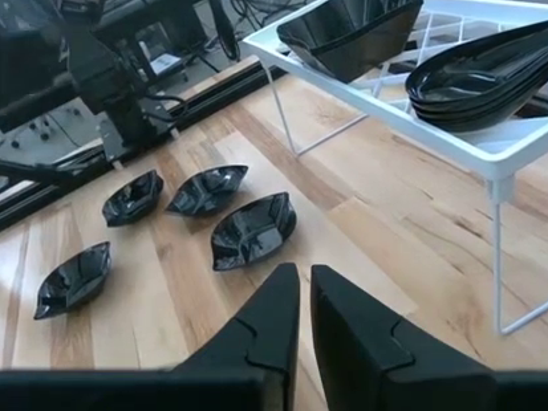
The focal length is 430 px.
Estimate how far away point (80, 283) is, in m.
0.464
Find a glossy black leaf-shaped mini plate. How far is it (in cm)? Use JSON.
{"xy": [72, 285], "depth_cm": 46.6}
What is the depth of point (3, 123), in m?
1.095
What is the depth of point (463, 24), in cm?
30.6
